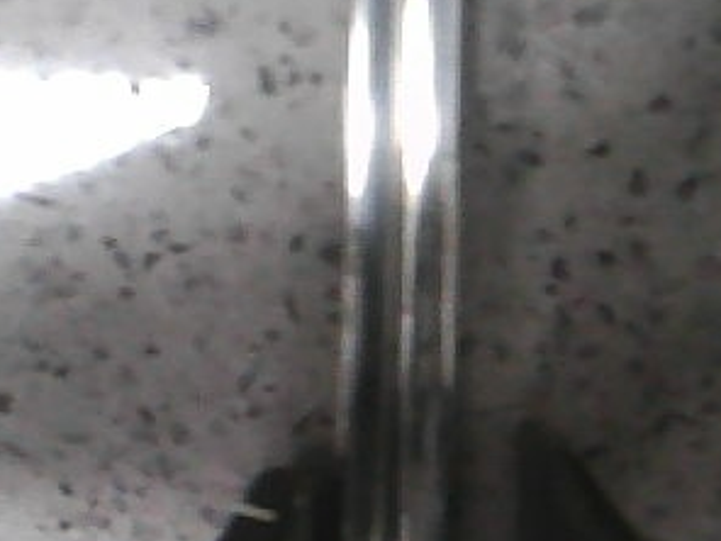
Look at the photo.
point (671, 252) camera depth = 5 in
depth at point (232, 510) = 5 in
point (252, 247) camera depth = 5 in
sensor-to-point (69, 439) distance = 5 in
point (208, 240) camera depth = 4 in
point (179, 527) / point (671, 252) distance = 2 in
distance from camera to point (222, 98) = 4 in
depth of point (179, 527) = 5 in
